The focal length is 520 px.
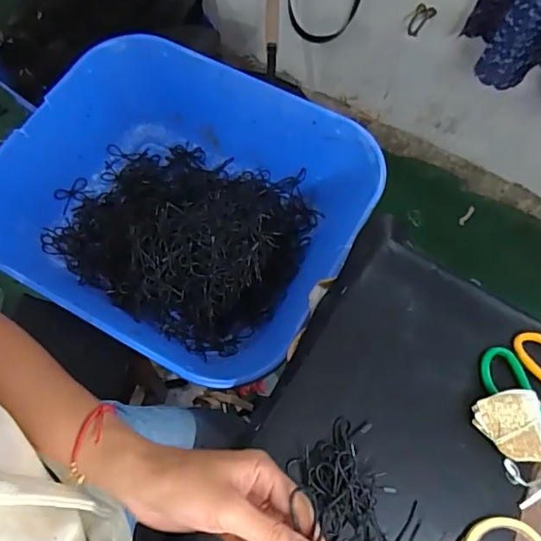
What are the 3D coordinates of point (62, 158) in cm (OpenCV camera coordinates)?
(-39.9, -21.2, 97.3)

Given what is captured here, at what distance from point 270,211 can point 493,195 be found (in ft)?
2.973

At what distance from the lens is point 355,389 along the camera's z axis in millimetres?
617

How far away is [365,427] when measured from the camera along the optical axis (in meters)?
0.598

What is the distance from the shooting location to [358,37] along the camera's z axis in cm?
147.0

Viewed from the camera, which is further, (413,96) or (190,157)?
(413,96)

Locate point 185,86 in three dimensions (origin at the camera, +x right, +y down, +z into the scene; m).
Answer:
(-0.167, -0.354, 1.015)

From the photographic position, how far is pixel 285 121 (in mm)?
966

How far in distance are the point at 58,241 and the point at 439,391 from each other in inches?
28.18

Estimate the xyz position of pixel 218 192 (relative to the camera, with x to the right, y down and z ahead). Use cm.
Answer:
(-9.8, -14.1, 95.3)

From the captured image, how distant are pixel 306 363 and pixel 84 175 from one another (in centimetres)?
62.0

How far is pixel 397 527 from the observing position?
22.25 inches

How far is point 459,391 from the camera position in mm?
623

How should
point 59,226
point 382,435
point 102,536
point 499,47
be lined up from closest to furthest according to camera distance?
point 102,536
point 382,435
point 59,226
point 499,47

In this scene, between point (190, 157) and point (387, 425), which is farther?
point (190, 157)

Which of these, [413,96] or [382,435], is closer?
[382,435]

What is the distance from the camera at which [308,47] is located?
62.70 inches

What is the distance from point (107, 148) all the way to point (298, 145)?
38.0 centimetres

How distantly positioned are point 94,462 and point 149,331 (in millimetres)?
512

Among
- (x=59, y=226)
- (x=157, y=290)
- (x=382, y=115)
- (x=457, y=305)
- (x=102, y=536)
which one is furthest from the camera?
(x=382, y=115)

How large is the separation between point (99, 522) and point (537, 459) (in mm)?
477

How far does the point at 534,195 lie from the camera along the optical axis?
155.8cm

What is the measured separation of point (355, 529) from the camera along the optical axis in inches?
21.89
